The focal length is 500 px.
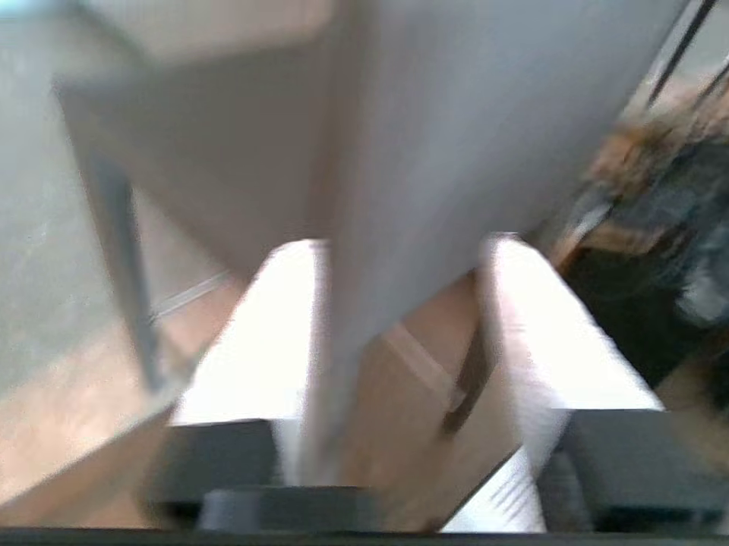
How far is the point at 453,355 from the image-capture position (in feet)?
3.621

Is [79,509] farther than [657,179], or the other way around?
[657,179]

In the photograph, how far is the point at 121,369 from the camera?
0.956 meters

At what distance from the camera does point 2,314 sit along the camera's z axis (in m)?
1.003

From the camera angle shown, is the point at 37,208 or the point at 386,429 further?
the point at 37,208

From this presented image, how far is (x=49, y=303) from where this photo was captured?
1040 millimetres

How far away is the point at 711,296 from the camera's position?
830 mm

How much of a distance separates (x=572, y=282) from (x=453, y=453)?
42.1cm

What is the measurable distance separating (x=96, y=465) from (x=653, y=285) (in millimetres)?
1026

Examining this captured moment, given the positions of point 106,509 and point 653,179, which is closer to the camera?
point 106,509

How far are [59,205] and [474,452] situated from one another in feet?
3.858

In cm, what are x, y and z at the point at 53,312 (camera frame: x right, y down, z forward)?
(-65.6, 8.4, 102.6)

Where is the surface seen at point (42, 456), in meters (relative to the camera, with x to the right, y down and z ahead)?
(-0.542, 0.309, 0.812)

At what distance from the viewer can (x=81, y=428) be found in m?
0.856

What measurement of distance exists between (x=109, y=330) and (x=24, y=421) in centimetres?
22.9

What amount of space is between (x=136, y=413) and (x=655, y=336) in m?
0.977

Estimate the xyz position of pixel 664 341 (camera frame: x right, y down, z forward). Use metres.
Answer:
(0.561, 0.128, 0.923)

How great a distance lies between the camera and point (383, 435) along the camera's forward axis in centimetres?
93.8

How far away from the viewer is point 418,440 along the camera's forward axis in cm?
94.1

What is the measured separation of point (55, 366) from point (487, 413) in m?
0.853

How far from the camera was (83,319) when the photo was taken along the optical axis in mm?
1025
